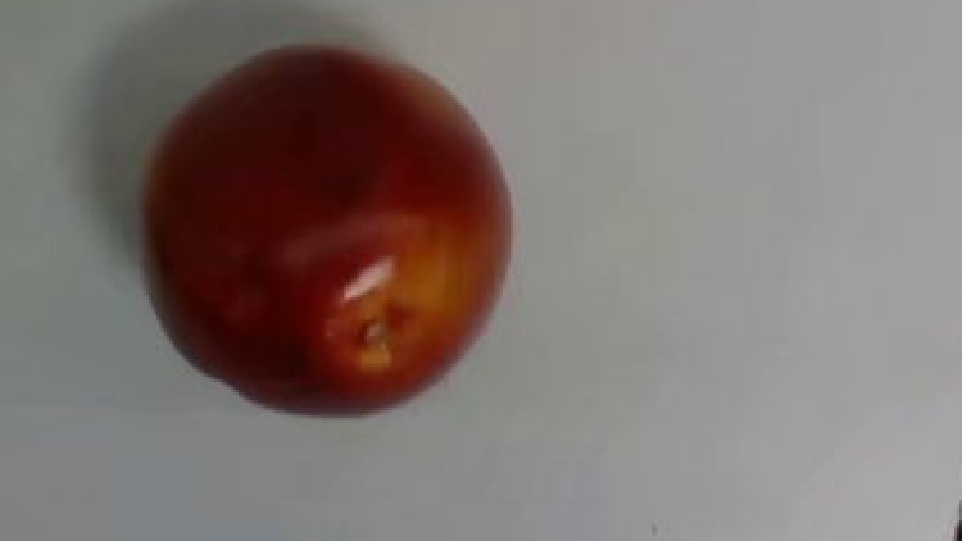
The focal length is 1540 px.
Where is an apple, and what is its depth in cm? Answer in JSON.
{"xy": [327, 196], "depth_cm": 28.6}
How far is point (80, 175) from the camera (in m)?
0.358
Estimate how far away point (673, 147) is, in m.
0.350
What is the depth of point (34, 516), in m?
0.362
